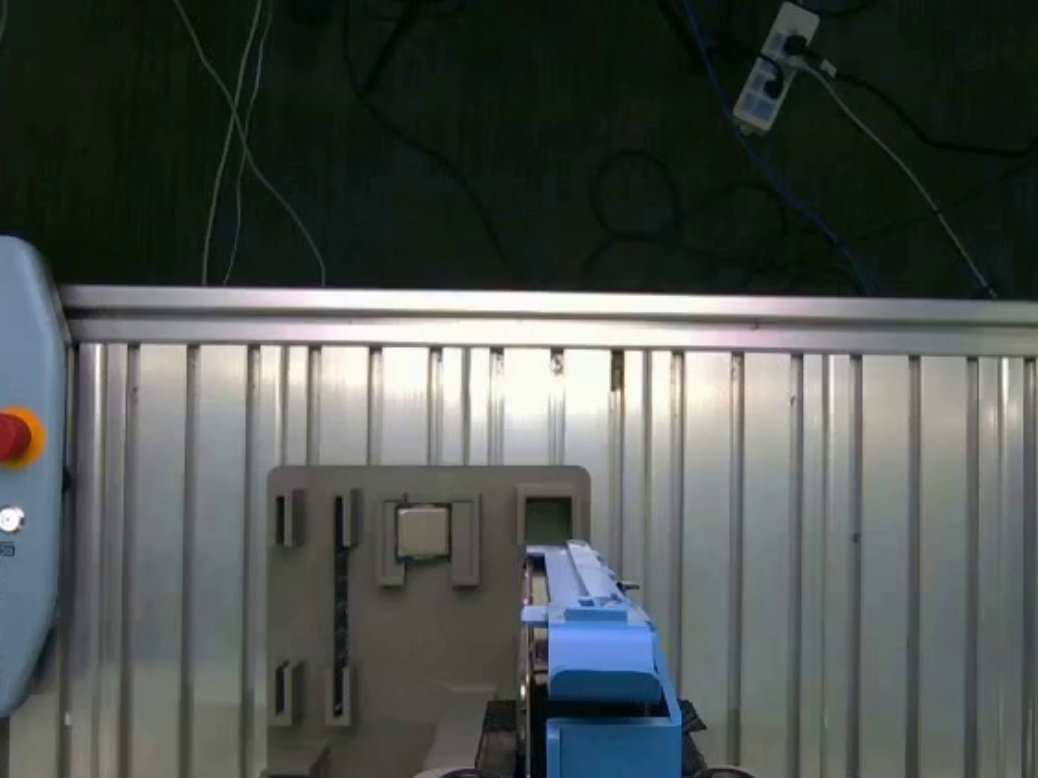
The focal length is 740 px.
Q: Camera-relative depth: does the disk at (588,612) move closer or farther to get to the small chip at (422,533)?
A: Farther.
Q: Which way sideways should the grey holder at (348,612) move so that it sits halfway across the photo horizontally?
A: Right.
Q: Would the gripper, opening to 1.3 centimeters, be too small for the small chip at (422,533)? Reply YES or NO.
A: YES.
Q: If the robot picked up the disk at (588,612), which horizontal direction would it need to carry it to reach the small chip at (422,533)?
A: Left.
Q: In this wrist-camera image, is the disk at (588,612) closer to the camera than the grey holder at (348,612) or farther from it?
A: Closer.
